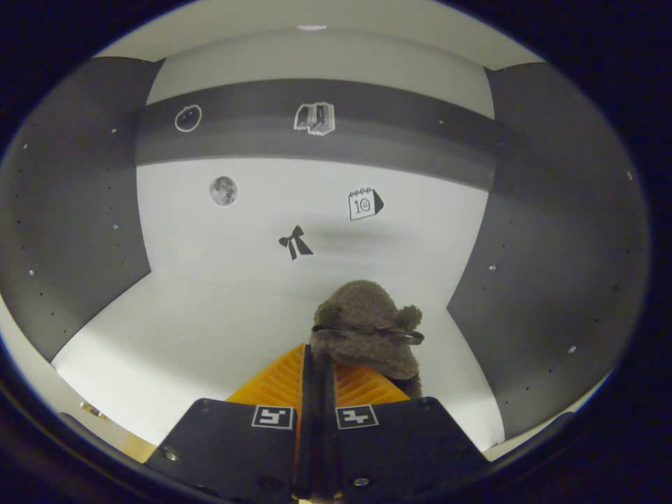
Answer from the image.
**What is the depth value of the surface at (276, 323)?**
0.259 m

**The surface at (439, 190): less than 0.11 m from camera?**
no

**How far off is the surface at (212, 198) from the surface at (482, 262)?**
0.359 m

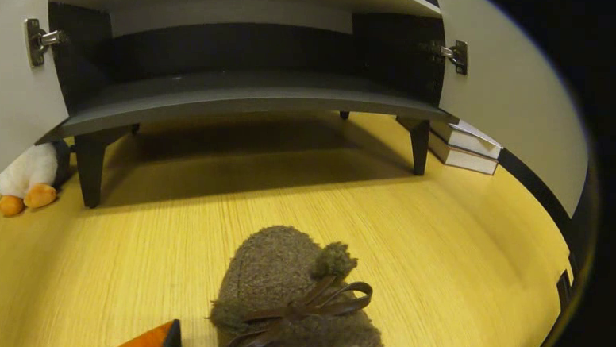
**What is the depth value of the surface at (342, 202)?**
0.300 m

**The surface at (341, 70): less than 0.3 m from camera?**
no

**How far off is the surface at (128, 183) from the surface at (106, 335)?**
0.227 m

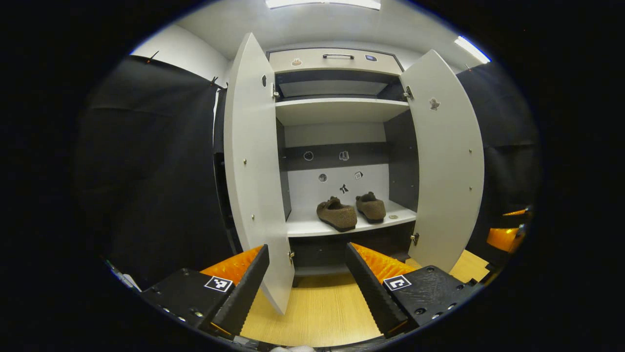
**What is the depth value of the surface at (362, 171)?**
0.730 m

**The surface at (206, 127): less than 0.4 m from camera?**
no

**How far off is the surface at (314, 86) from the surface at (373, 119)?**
0.314 m

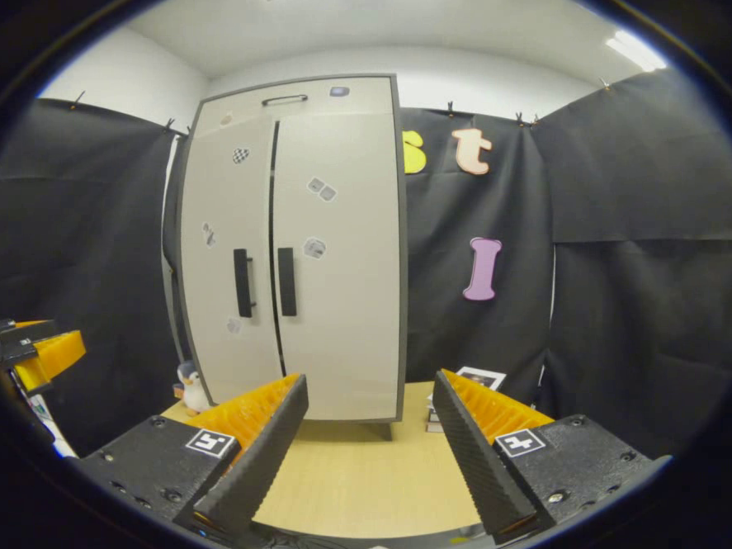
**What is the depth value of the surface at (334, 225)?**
0.498 m

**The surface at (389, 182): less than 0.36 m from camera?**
no

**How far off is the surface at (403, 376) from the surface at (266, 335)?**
0.318 m

